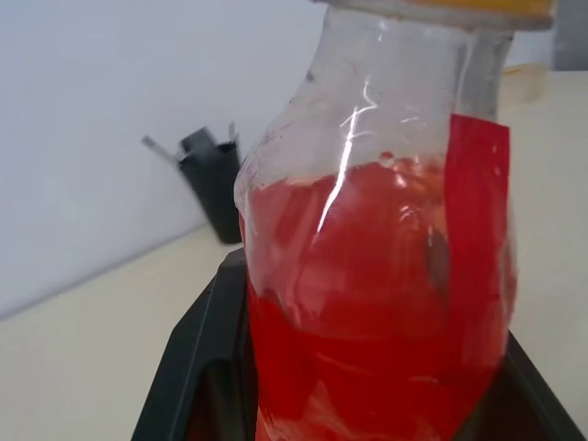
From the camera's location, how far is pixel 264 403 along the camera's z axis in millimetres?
69

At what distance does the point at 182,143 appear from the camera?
0.501 metres

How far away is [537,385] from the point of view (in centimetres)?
6.3

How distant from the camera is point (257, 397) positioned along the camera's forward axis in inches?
2.70

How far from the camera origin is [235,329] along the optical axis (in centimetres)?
6.2

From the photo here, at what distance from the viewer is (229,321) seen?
0.064 metres

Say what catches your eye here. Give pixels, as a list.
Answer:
- red-orange drink (367,303)

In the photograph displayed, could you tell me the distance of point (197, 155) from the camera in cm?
47.4

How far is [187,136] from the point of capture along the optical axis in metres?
0.509
